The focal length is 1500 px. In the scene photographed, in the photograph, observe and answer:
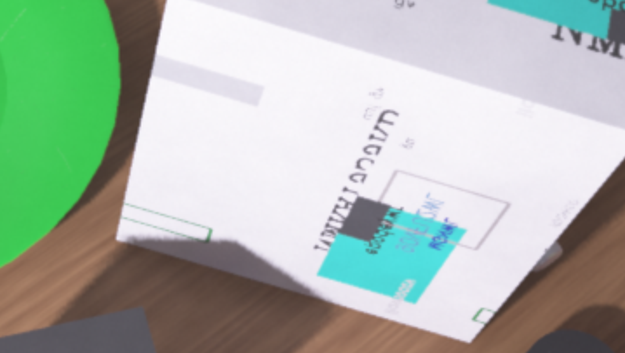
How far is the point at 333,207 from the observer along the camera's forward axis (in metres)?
0.58

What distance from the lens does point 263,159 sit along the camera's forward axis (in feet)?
1.83

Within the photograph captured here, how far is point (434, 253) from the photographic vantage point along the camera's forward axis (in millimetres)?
592

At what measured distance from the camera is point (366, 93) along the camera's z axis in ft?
1.66

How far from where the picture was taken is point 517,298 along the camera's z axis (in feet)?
2.21

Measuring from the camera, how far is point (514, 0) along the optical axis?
50.8cm

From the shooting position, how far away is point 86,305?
0.63 m

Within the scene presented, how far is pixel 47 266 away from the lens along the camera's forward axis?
633mm
